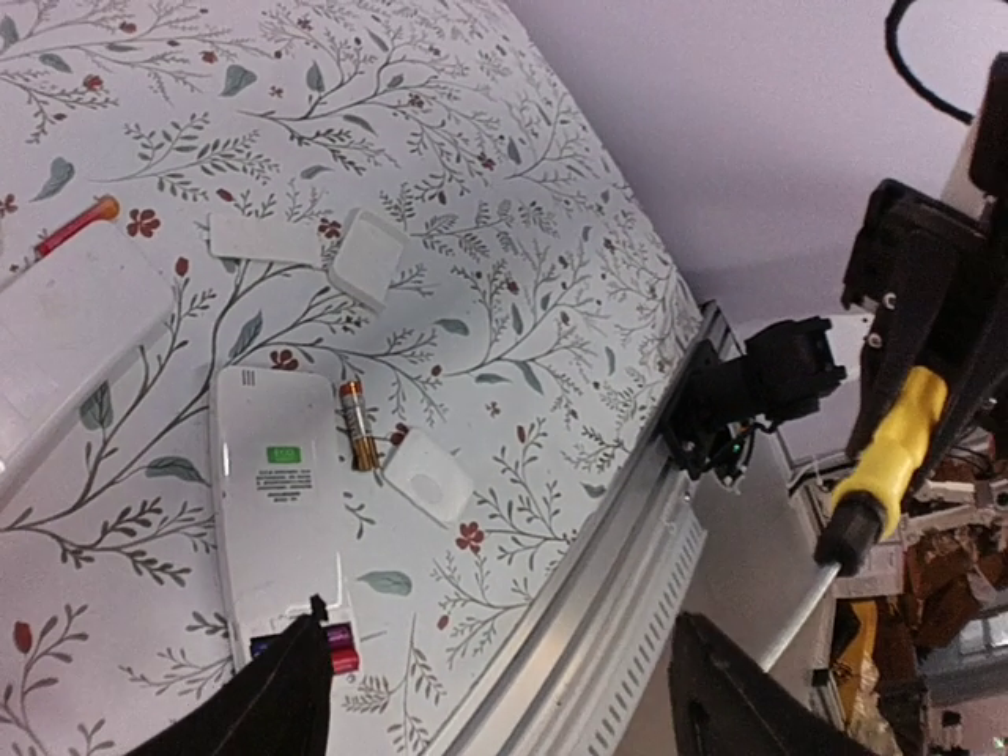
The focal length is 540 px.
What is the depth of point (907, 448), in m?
0.116
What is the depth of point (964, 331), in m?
0.137
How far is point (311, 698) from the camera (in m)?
0.080
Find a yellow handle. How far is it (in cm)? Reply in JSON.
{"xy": [893, 455], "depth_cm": 11.3}
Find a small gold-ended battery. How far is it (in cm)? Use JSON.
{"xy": [352, 392], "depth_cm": 25.1}
